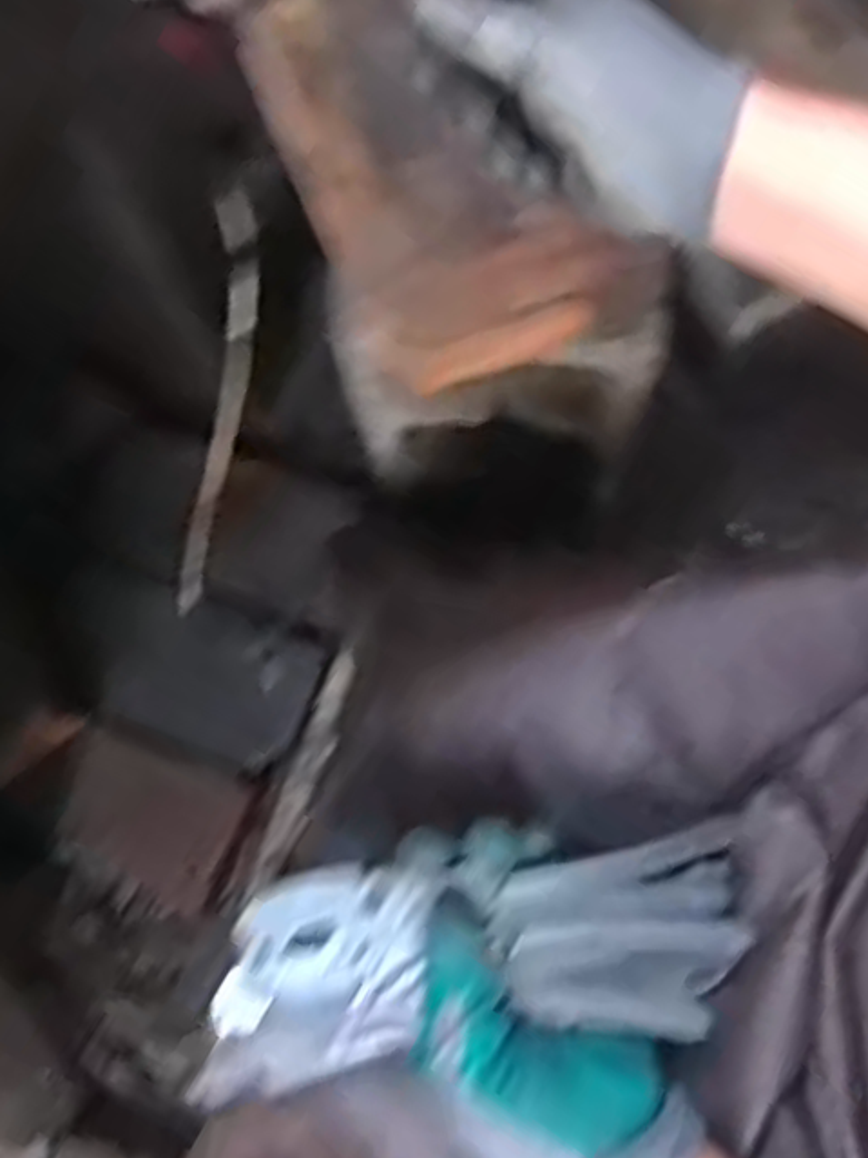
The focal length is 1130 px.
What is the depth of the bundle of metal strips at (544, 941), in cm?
40.5
